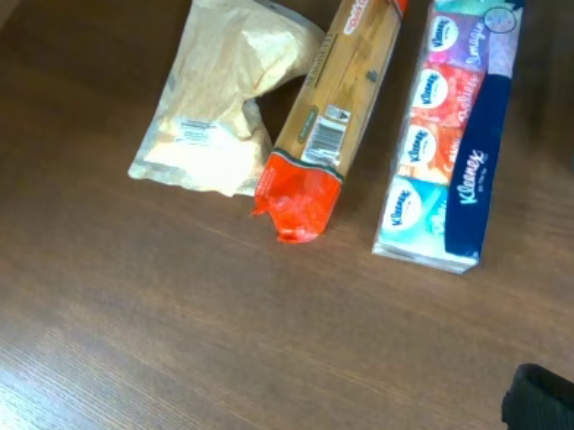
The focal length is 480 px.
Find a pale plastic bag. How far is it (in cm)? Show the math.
Location: (249, 43)
Opposite edges: (194, 189), (264, 1)
Size in the image = sqrt((264 - 194)^2 + (189 - 1)^2) = 201 px
True size ≈ 19.3 cm
Depth = focal length * true size / size in the image = 480 * 19.3 / 201 = 46.1 cm
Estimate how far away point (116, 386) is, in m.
0.398
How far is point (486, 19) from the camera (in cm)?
39.5
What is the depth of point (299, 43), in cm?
43.8
